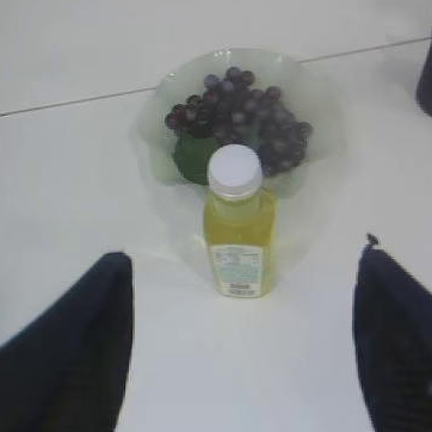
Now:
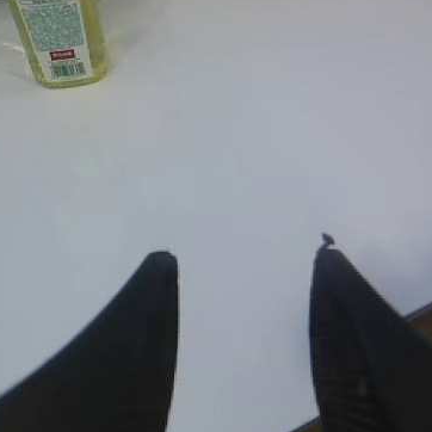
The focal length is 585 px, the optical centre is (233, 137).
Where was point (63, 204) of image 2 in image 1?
[222, 424]
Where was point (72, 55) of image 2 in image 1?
[247, 287]
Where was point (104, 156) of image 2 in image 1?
[259, 382]
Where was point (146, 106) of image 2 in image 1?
[299, 335]
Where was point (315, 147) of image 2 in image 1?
out of view
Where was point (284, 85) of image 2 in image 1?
hidden
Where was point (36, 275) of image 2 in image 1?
out of view
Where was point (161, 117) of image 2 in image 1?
[310, 351]
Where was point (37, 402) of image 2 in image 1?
on the gripper
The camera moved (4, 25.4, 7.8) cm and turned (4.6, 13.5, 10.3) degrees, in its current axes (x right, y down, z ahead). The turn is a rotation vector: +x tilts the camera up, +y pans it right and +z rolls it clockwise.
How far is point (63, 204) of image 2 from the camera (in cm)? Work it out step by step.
Same point in image 1: (222, 424)
Lens distortion: small
With the camera's turn undone = (222, 424) rotated by (-4.6, -13.5, -10.3) degrees = (138, 502)
Disparity in y = 502 - 204 = 298 px
Pixels from centre = 502 - 137 = 365 px
Depth = (focal length × move down - pixels from centre × move ahead) / disparity = (585 × 25.4 - 365 × 7.8) / 298 = (14859 - 2847) / 298 = 12012 / 298 = 40.3 cm
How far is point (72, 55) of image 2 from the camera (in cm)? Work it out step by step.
Same point in image 1: (247, 287)
Lens distortion: small
With the camera's turn undone = (247, 287) rotated by (-4.6, -13.5, -10.3) degrees = (139, 349)
Disparity in y = 349 - 55 = 294 px
Pixels from centre = 349 - 137 = 212 px
Depth = (focal length × move down - pixels from centre × move ahead) / disparity = (585 × 25.4 - 212 × 7.8) / 294 = (14859 - 1653.6) / 294 = 13205.4 / 294 = 44.9 cm
